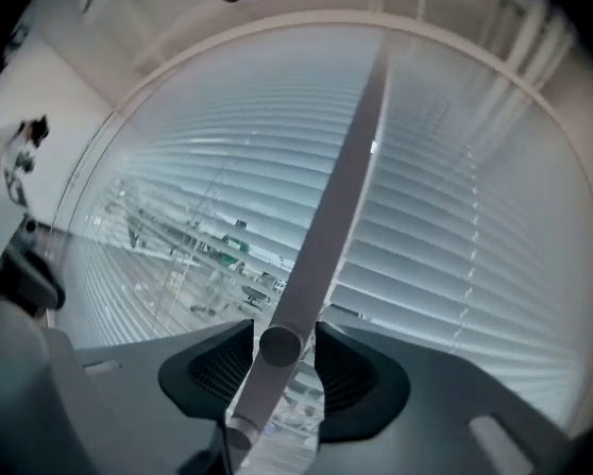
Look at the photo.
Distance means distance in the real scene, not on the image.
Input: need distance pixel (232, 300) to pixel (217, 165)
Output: 8.4 inches
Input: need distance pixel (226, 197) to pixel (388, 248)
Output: 8.2 inches
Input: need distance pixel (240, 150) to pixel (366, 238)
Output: 9.1 inches
